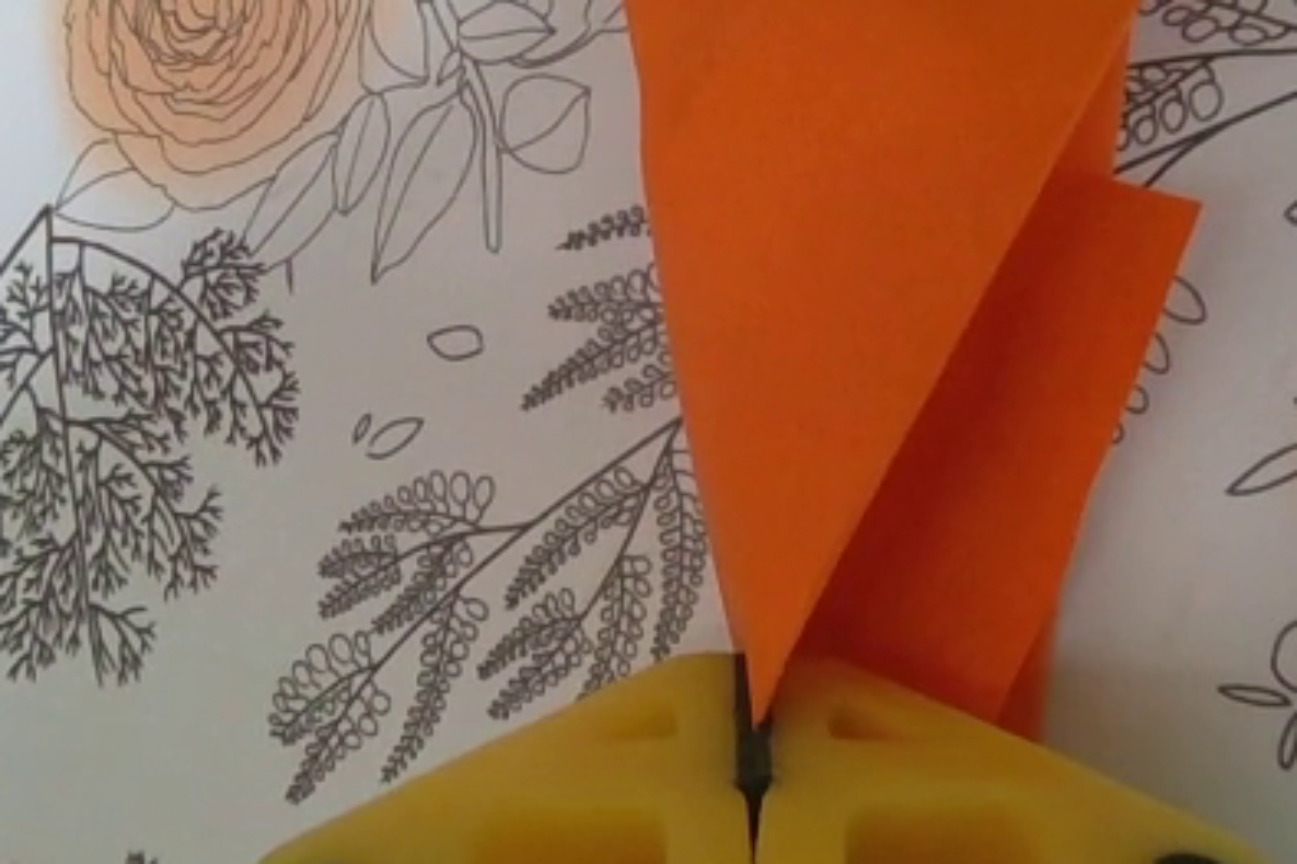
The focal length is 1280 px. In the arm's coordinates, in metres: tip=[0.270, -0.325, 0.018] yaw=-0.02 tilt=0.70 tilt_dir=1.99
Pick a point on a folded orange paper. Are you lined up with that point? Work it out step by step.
Folded orange paper: at (884, 218)
Going straight down, the gripper lands at: (773, 709)
Gap right in the image: about 0.012 m
Gap up in the image: about 0.036 m
Image right, in the arm's axes = (cos(yaw), sin(yaw)) = (cos(-0.02), sin(-0.02)) = (1.000, -0.020)
Image up, in the arm's axes = (-sin(yaw), cos(yaw)) = (0.020, 1.000)
Move = gap right * image right + gap up * image up = 0.012 * (1.000, -0.020) + 0.036 * (0.020, 1.000) = (0.013, 0.036) m
New position = tip + move = (0.270, -0.325) + (0.013, 0.036) = (0.283, -0.289) m
Distance to move = sqrt(0.013^2 + 0.036^2) = 0.038 m
Lined up (within 0.02 m)? 0.038 >= 0.02, so no
